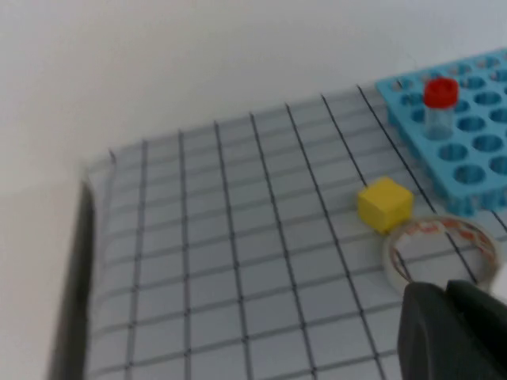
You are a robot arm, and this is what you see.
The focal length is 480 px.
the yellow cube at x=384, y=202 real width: 0.053 m
